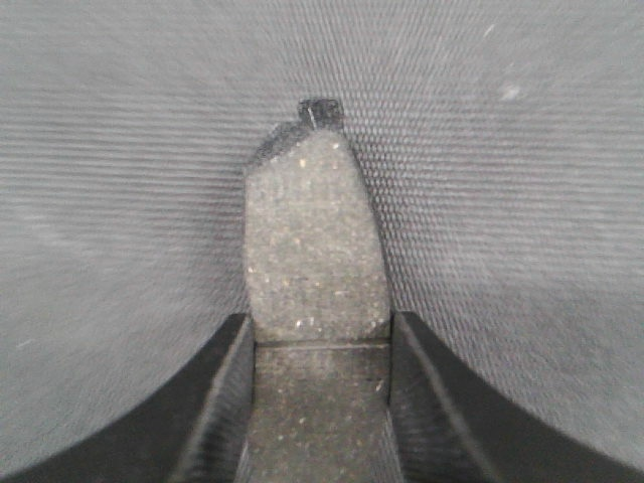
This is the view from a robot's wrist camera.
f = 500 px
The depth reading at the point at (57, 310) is 15.5 centimetres.
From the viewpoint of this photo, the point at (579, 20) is 13.6 centimetres away.
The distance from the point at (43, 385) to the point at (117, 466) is 11.7 centimetres.
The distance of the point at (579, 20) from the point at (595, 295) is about 7.7 centimetres.
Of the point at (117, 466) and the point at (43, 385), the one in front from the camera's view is the point at (117, 466).
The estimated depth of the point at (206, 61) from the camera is 14.4 centimetres.
